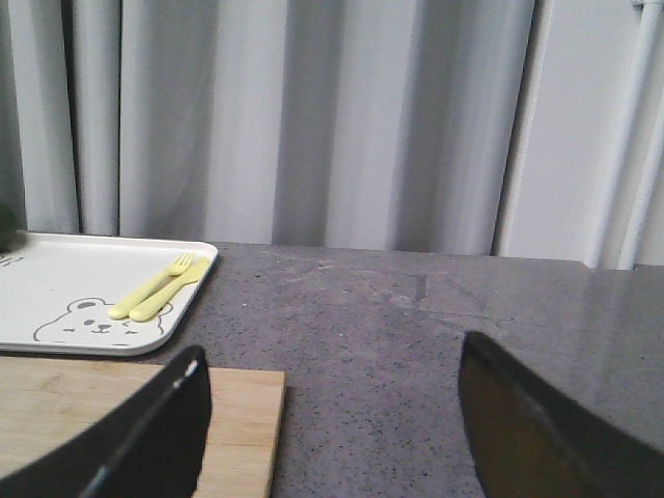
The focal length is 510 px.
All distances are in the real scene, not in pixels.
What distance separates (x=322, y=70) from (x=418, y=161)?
0.604ft

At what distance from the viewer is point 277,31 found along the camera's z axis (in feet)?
2.18

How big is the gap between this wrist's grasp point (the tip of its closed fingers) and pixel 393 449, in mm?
277

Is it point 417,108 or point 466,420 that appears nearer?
point 466,420

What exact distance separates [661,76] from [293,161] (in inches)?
19.08

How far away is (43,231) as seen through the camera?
730mm

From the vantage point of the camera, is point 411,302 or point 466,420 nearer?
point 466,420

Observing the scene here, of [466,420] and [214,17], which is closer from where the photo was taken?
[466,420]

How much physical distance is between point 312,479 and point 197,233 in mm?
526

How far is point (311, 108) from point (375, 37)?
0.406 ft

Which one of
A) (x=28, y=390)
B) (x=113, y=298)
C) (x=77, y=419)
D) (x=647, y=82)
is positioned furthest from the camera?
(x=647, y=82)

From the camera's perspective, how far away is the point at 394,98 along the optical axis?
0.69 meters

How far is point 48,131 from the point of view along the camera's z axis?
692 mm

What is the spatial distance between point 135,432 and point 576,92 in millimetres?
719

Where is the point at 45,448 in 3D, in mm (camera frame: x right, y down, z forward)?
(-179, 133, 324)

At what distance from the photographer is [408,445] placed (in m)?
0.37

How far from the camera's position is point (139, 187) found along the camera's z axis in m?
0.73

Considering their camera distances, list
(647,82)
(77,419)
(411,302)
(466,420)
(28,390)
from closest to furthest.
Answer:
(466,420) < (77,419) < (28,390) < (411,302) < (647,82)

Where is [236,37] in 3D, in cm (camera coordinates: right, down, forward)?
(-12.4, -26.7, 68.7)

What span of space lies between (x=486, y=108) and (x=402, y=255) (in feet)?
0.76

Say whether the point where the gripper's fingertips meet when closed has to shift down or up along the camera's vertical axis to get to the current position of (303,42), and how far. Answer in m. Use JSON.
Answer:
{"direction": "up", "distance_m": 0.289}

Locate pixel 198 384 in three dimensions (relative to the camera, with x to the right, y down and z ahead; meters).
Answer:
(-0.025, 0.029, 0.100)

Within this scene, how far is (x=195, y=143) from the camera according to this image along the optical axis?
756 mm

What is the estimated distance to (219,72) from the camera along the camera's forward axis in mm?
712

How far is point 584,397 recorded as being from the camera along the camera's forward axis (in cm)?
43.5

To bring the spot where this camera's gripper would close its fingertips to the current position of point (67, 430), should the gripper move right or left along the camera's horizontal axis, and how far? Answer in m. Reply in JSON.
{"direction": "left", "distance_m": 0.175}

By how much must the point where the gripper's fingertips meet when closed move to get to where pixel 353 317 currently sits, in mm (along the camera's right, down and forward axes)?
(23, 54, 428)
